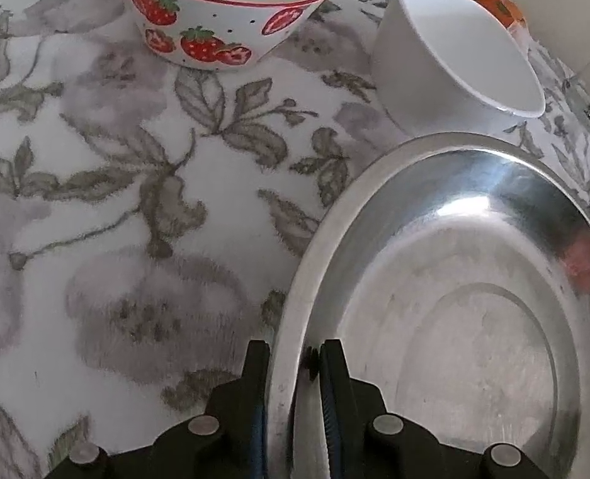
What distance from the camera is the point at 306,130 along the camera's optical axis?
199 mm

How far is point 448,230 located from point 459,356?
58mm

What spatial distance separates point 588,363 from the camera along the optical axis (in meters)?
0.176

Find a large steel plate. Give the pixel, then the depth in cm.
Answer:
(457, 323), 16.0 cm

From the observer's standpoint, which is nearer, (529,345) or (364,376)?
(364,376)

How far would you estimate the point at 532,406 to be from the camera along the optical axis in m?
0.162

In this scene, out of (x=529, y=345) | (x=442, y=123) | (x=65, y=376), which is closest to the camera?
(x=65, y=376)

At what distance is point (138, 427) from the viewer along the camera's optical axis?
127 mm

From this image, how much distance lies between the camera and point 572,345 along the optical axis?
18.1 centimetres

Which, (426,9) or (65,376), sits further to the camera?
(426,9)

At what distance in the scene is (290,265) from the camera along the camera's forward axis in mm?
171

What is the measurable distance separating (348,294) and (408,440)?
0.074 metres

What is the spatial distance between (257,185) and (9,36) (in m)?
0.180

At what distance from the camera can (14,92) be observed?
5.94 inches

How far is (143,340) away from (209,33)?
0.443 feet

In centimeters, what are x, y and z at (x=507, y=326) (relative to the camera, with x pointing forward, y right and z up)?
(17.0, 10.7, -4.3)

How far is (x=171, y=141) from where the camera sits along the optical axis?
17.2 centimetres

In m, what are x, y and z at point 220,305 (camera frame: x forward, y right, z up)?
(0.155, -0.031, -0.027)

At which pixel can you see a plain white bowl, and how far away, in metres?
(457, 59), 0.241 metres
